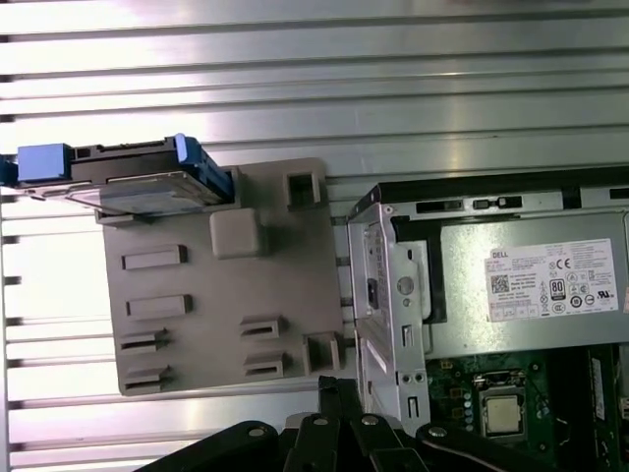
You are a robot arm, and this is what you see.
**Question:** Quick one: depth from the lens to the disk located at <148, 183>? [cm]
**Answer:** Around 23.7 centimeters.

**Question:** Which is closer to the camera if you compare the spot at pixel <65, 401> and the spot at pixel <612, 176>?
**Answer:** The spot at pixel <612, 176>.

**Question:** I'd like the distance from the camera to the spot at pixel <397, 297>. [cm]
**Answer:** Around 20.8 centimeters.

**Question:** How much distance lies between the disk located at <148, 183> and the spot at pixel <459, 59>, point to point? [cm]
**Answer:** Around 32.7 centimeters.

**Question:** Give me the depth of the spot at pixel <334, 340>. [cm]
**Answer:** Around 33.9 centimeters.

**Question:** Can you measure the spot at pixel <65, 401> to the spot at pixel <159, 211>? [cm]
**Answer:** Around 20.9 centimeters.

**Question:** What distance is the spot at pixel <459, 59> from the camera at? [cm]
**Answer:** Around 39.1 centimeters.

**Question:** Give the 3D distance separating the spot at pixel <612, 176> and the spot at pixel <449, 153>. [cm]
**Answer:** Around 18.0 centimeters.

